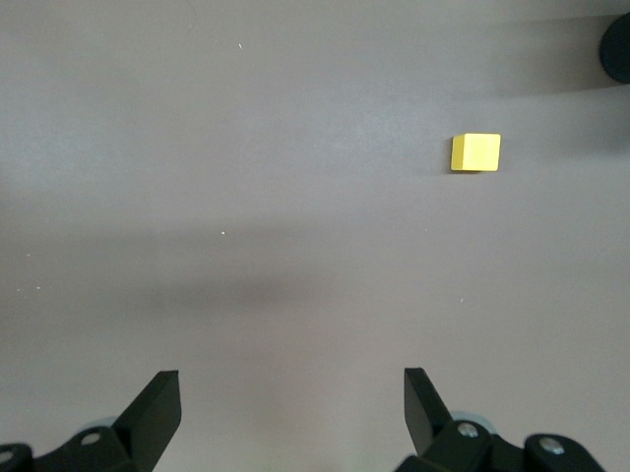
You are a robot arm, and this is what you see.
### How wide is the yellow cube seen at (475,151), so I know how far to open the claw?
Roughly 2.4 inches.

